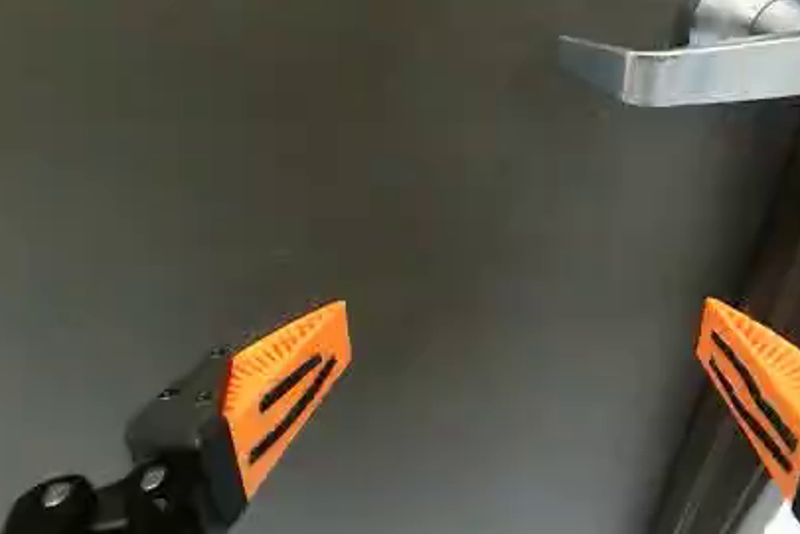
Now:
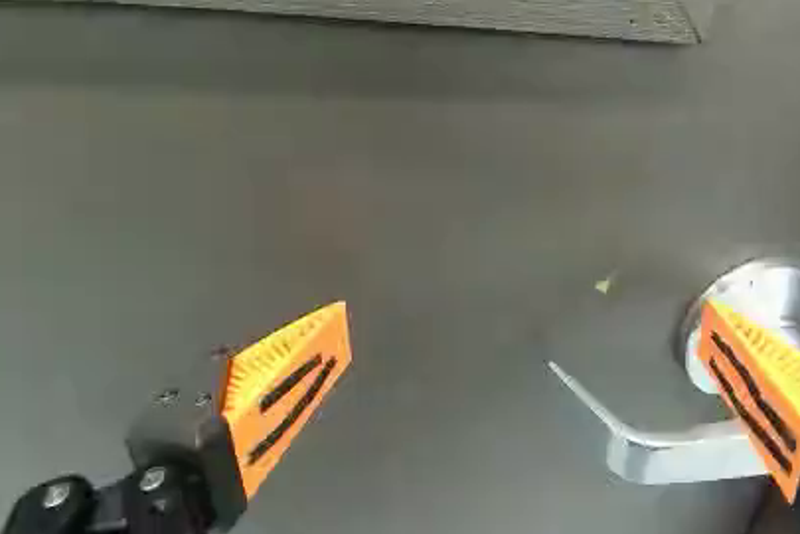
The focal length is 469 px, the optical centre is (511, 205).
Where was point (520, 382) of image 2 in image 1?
[530, 80]
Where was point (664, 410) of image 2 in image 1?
[670, 117]
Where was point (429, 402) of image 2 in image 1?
[445, 102]
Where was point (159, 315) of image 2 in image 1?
out of view
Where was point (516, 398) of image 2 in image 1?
[528, 99]
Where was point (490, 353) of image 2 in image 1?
[499, 42]
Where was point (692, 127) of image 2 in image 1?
out of view
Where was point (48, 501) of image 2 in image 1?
on the gripper
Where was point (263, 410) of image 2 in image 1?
on the gripper
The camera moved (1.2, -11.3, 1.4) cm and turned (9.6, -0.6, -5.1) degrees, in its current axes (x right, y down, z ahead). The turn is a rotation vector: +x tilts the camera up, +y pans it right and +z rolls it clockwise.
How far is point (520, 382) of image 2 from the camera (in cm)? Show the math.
In image 1: (530, 80)
Lens distortion: small
Corrected for the turn = (530, 80) rotated by (-9.6, 0.6, 5.1) degrees = (542, 163)
Shift in y = 163 − 382 = -219 px
Pixels from centre = 163 − 205 = -42 px
Depth = (focal length × move down − pixels from centre × move ahead) / shift = (469 × (-11.3) − (-42) × 1.4) / (-219) = (-5299.7 − (-58.8)) / (-219) = -5240.9 / (-219) = 23.9 cm
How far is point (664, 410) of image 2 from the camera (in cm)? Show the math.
In image 1: (670, 117)
Lens distortion: small
Corrected for the turn = (670, 117) rotated by (-9.6, 0.6, 5.1) degrees = (677, 211)
Shift in y = 211 − 410 = -199 px
Pixels from centre = 211 − 205 = 6 px
Depth = (focal length × move down − pixels from centre × move ahead) / shift = (469 × (-11.3) − 6 × 1.4) / (-199) = (-5299.7 − 8.4) / (-199) = -5308.1 / (-199) = 26.7 cm
